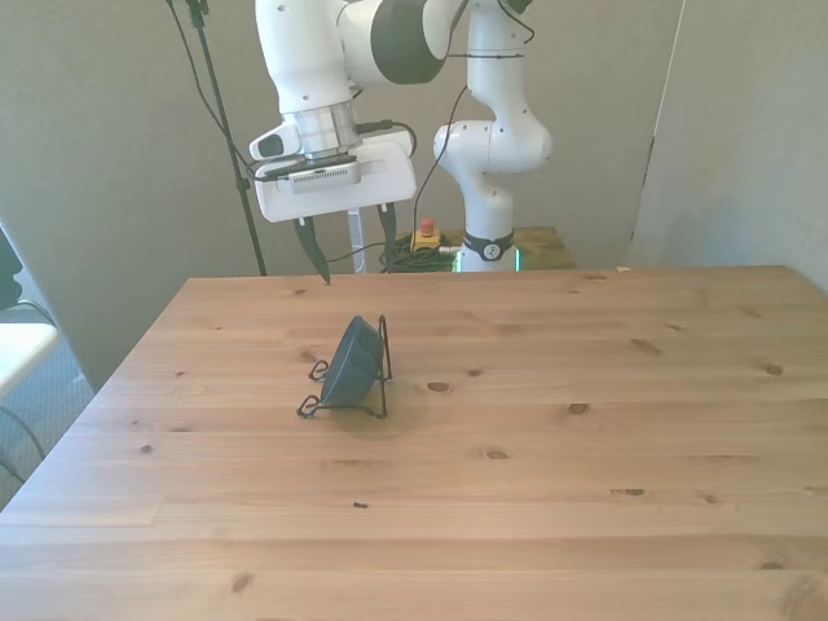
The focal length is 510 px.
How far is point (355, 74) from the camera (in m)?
0.608
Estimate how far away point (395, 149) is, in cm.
60.7
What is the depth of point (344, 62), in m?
0.601
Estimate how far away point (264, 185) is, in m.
0.632
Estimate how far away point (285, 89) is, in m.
0.565
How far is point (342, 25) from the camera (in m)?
0.586
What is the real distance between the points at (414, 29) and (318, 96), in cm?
12.6
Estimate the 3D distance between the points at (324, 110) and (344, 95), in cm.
3.5
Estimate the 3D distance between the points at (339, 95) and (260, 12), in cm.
11.1
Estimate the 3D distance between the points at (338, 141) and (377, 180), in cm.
6.7
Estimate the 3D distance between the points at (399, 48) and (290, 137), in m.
0.156
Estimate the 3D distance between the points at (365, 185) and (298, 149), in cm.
9.0
